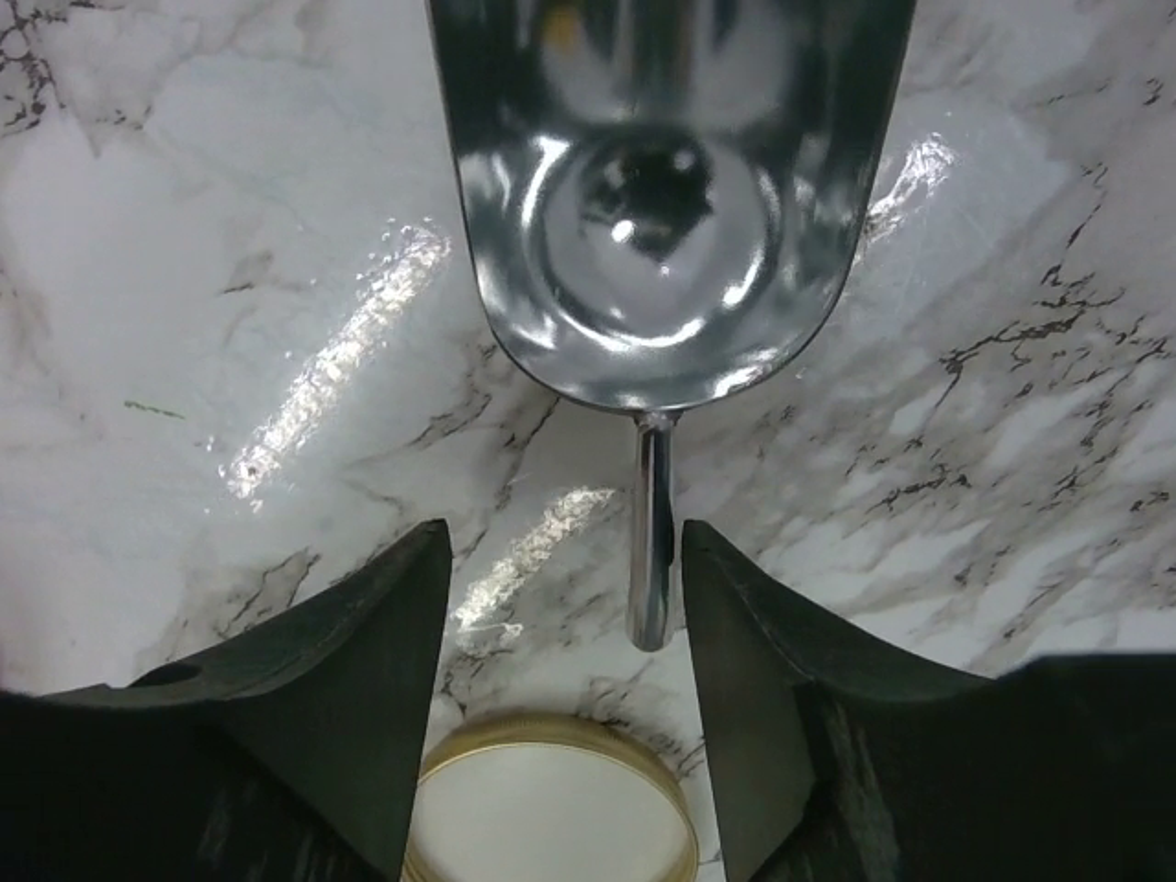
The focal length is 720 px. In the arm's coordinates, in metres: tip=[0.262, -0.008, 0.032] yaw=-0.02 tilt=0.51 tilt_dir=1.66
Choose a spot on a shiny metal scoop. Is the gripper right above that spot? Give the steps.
Shiny metal scoop: pixel (662, 203)
Where the gripper would land: (571, 500)
Offset right in the picture ≈ 0.020 m
Offset up in the picture ≈ 0.065 m
Picture right, in the arm's axes = (cos(yaw), sin(yaw)) = (cos(-0.02), sin(-0.02)) = (1.000, -0.020)
Picture up, in the arm's axes = (-sin(yaw), cos(yaw)) = (0.020, 1.000)
Move = offset right · picture right + offset up · picture up = 0.020 · (1.000, -0.020) + 0.065 · (0.020, 1.000) = (0.021, 0.065) m
Target = tip + move = (0.262, -0.008) + (0.021, 0.065) = (0.283, 0.057) m
Length of the move = √(0.021² + 0.065²) = 0.068 m
Lined up (within 0.02 m)? 0.068 ≥ 0.02, so no
